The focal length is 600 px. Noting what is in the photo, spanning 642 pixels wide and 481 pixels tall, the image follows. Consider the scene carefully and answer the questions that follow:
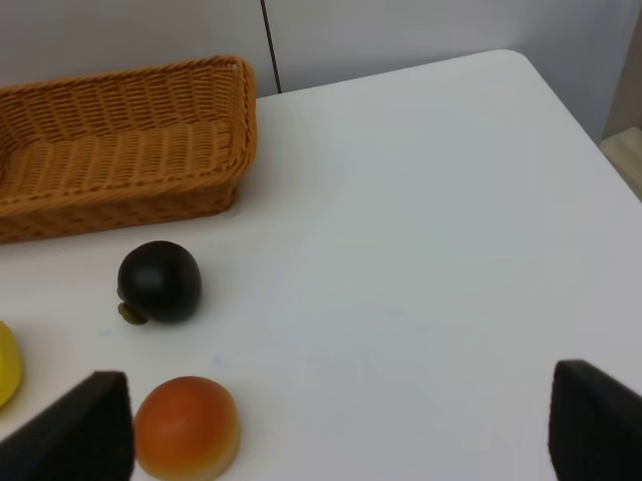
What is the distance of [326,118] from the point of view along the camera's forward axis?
0.614 meters

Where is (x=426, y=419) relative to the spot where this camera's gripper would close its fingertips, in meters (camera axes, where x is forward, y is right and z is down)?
(0.271, 0.065, 0.082)

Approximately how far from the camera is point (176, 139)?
2.013ft

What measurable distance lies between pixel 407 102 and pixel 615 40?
0.247 m

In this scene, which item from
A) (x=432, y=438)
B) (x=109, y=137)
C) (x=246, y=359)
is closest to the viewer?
(x=432, y=438)

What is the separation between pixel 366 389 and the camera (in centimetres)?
41.0

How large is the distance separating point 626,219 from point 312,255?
0.249 meters

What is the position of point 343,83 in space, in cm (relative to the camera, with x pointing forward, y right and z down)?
(65.0, 2.6, -17.3)

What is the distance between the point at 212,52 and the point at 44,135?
0.635 ft

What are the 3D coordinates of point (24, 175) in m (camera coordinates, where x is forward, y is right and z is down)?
(0.604, -0.291, -0.068)

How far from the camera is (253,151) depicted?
1.663 feet

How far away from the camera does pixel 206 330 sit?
1.504ft

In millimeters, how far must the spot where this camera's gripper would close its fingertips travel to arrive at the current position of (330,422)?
291

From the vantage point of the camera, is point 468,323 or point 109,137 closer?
point 468,323

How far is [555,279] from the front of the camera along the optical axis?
1.478ft

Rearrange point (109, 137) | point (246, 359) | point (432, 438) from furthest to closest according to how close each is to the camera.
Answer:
point (109, 137)
point (246, 359)
point (432, 438)

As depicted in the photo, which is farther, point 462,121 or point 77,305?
point 462,121

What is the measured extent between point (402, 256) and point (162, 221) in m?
0.216

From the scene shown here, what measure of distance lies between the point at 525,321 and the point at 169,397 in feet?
0.813

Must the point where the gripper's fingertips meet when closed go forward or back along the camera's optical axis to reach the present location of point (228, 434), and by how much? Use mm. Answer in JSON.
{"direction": "forward", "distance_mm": 252}

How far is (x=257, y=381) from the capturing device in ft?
1.393

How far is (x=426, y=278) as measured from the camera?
465 mm

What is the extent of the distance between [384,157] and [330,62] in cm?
15.0

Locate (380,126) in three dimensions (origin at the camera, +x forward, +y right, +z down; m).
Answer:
(0.595, 0.061, -0.116)

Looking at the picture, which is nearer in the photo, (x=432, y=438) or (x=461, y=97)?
(x=432, y=438)

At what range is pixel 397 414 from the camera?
0.395 m

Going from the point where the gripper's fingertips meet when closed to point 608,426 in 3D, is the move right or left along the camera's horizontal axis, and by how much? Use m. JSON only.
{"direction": "right", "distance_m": 0.043}
